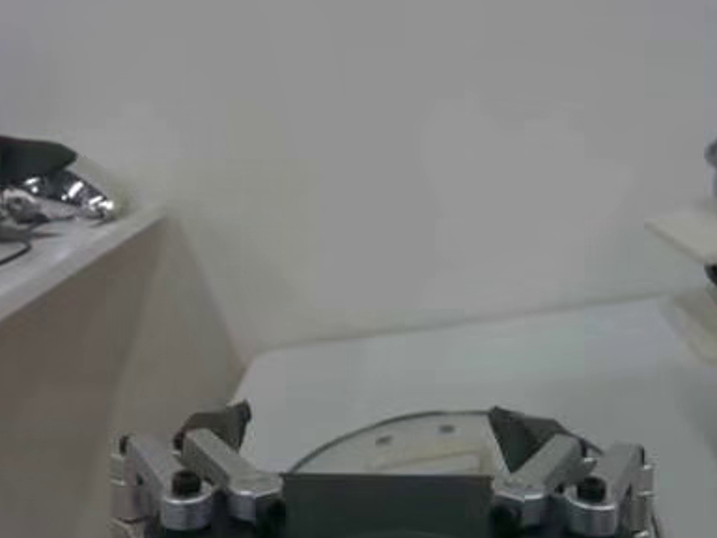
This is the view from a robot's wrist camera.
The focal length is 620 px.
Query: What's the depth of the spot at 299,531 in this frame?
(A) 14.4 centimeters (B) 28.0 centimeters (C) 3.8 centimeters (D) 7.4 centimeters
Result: A
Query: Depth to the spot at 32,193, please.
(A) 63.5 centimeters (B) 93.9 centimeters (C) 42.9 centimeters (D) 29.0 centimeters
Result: A
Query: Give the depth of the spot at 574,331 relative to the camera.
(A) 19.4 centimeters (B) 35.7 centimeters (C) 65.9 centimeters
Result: C
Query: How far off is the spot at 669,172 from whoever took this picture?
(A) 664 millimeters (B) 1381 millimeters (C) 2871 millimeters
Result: A
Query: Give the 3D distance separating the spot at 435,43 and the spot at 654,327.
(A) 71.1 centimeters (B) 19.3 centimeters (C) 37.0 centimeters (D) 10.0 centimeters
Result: C
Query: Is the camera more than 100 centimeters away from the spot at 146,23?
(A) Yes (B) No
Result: B
